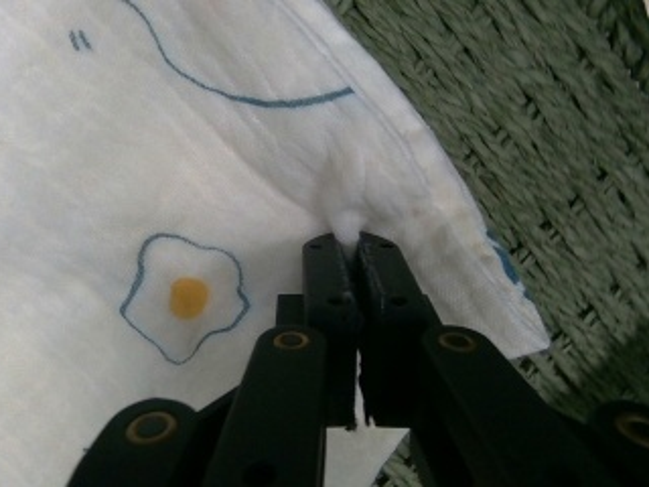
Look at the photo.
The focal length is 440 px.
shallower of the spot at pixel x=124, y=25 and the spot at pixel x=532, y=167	the spot at pixel x=124, y=25
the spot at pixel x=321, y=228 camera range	98 mm
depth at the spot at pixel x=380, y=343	75 mm
